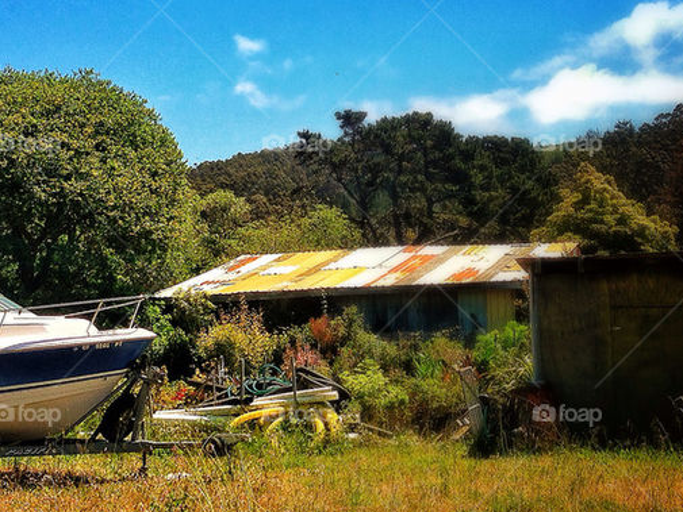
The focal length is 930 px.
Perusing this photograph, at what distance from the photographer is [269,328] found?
24467 mm

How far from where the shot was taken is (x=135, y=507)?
29.0ft

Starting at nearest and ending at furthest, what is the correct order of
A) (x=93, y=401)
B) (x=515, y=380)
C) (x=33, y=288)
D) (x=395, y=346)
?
(x=93, y=401), (x=515, y=380), (x=395, y=346), (x=33, y=288)

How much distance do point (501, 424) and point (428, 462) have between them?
5.23 feet

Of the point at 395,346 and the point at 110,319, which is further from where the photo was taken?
the point at 110,319

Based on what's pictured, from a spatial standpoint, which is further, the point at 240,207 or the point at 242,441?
the point at 240,207

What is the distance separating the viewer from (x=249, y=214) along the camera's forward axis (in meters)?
50.3

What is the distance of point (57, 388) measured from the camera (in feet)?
39.2

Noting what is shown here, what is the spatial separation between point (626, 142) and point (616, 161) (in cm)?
124

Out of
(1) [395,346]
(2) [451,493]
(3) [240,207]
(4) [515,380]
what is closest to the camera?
(2) [451,493]

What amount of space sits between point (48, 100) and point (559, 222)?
15.0 metres

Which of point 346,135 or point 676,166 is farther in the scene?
point 346,135

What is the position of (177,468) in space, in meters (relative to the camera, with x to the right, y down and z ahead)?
(-1.98, 2.56, 11.19)

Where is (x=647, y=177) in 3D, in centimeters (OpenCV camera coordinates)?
(1137, -295, 3568)

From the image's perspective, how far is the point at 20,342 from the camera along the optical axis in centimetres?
1173

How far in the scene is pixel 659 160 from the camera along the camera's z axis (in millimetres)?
35538

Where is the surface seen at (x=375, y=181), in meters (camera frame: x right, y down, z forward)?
(1.82, -4.09, 51.19)

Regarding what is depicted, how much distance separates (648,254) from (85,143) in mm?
17147

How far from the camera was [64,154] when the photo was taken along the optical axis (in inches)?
988

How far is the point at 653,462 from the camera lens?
1148 centimetres

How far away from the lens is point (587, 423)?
1362cm

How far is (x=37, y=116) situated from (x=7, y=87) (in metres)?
1.61

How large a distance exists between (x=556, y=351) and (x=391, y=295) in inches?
362
